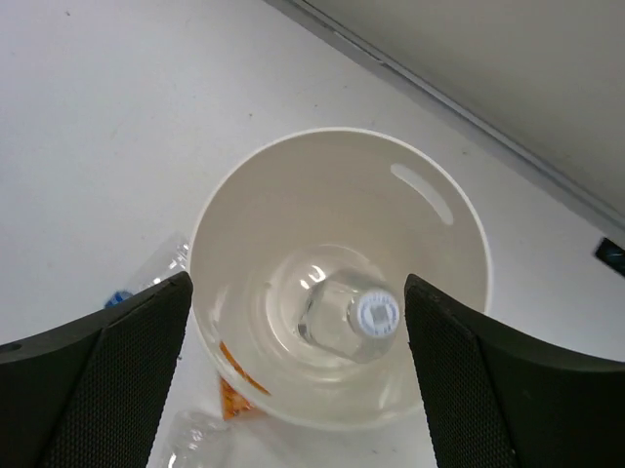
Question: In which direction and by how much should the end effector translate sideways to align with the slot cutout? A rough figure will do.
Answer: right 4 inches

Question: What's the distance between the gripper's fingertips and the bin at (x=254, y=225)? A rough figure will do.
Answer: ~7 inches

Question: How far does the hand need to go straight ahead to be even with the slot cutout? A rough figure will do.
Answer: ~6 inches

